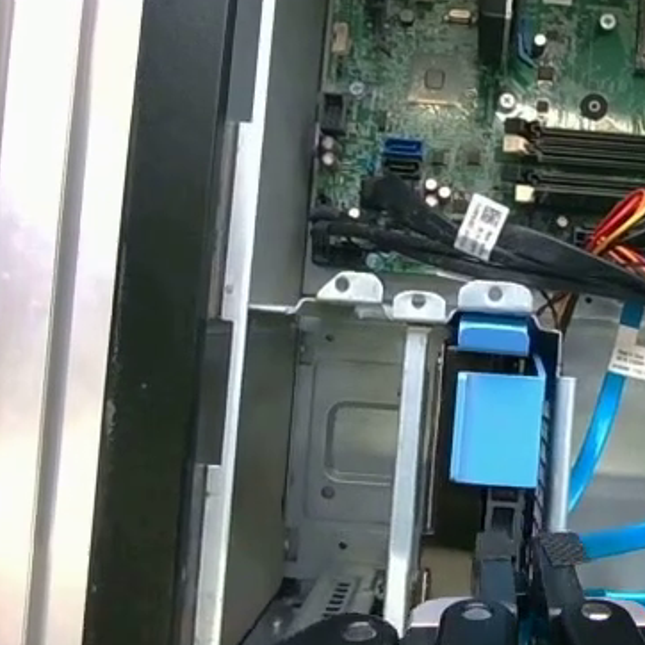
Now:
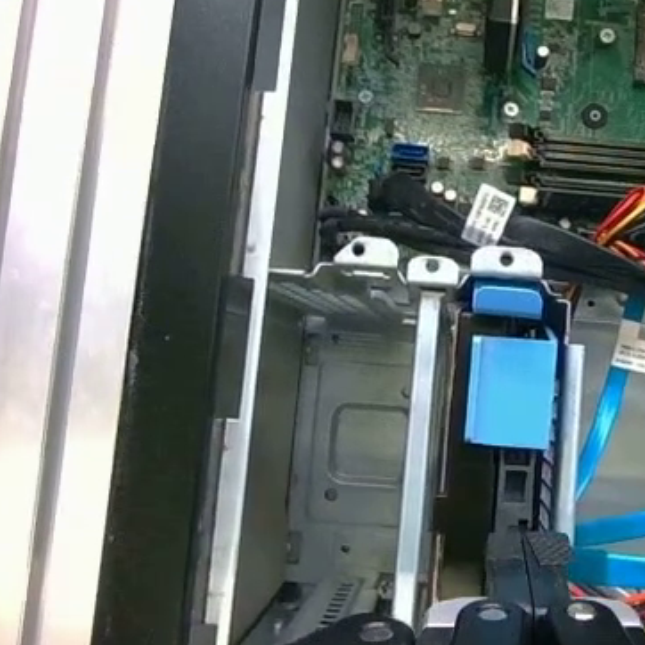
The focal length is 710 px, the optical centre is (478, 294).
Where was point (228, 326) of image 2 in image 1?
[207, 371]
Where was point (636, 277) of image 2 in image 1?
[634, 287]
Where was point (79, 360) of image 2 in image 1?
[72, 359]
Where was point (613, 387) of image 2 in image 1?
[610, 394]
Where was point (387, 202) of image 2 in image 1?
[379, 204]
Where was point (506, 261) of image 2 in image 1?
[495, 295]
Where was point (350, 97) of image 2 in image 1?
[340, 89]
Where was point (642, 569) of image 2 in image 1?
hidden
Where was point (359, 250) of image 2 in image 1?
[343, 285]
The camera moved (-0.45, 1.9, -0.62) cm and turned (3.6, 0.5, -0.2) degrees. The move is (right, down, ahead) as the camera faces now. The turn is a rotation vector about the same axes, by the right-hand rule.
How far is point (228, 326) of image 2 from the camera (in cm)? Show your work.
Same point in image 1: (207, 371)
Lens distortion: small
With the camera's turn undone = (207, 371) rotated by (-3.6, -0.5, 0.2) degrees = (197, 416)
Shift in y = 416 - 326 = 90 px
Pixels from centre = 416 - 294 = 122 px
Depth = (focal length × move down - pixels from centre × move ahead) / shift = (710 × 1.9 - 122 × (-0.62)) / 90 = (1349 - (-75.64)) / 90 = 1424.64 / 90 = 15.8 cm
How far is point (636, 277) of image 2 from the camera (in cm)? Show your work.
Same point in image 1: (634, 287)
Lens distortion: small
With the camera's turn undone = (634, 287) rotated by (-3.6, -0.5, 0.2) degrees = (628, 332)
Shift in y = 332 - 277 = 55 px
Pixels from centre = 332 - 294 = 38 px
Depth = (focal length × move down - pixels from centre × move ahead) / shift = (710 × 1.9 - 38 × (-0.62)) / 55 = (1349 - (-23.56)) / 55 = 1372.56 / 55 = 25.0 cm
